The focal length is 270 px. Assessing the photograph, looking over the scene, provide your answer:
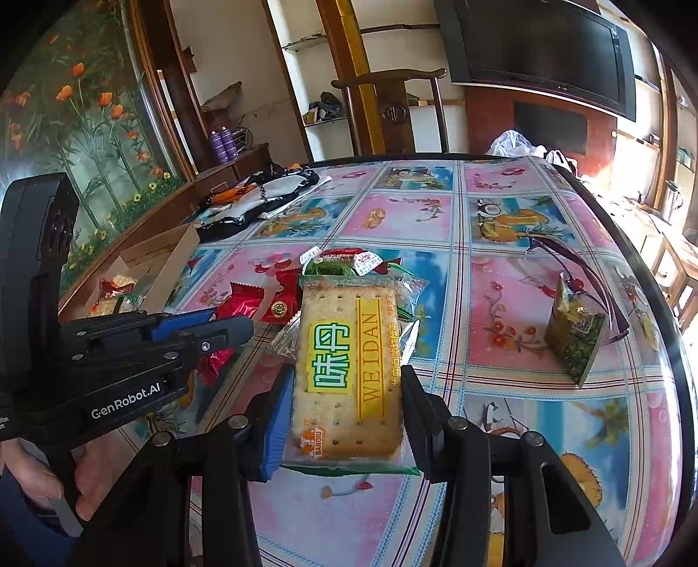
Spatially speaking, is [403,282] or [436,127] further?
[436,127]

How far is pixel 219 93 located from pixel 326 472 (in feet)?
6.545

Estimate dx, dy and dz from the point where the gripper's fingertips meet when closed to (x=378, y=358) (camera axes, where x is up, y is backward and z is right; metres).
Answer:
(0.012, 0.016, 0.014)

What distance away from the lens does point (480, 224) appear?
273 mm

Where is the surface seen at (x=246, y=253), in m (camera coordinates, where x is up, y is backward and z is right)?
(0.064, -0.336, -0.131)

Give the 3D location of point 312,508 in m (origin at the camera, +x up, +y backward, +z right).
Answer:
(-0.117, -0.117, -0.018)

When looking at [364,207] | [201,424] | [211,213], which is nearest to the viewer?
[201,424]

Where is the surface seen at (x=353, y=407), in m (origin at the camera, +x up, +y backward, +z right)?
(-0.042, -0.102, 0.004)

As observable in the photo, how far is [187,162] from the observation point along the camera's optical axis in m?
1.139

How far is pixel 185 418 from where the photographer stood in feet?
0.567

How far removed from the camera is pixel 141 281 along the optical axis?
0.298 m

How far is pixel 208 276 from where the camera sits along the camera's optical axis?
0.319 meters

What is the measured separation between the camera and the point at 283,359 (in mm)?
198

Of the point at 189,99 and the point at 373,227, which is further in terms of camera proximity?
the point at 189,99

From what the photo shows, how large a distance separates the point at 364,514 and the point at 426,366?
0.335 ft

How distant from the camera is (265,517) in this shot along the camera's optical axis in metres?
0.115

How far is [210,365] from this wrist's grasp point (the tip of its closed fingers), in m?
0.086

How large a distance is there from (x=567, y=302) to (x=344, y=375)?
0.156 meters

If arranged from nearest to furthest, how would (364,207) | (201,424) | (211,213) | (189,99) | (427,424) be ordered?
1. (427,424)
2. (201,424)
3. (364,207)
4. (211,213)
5. (189,99)

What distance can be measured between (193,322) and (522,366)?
220mm

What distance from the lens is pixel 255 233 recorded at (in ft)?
1.242

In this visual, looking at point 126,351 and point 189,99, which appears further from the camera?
point 189,99

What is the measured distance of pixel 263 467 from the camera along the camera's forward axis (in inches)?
2.49

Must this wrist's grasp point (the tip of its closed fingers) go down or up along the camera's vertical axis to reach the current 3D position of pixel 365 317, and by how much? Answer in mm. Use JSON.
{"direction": "up", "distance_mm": 29}

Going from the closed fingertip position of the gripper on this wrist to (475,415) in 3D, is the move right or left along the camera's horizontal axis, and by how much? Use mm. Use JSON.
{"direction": "right", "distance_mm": 77}

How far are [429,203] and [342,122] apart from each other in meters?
1.282

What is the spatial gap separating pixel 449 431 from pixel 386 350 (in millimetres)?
50
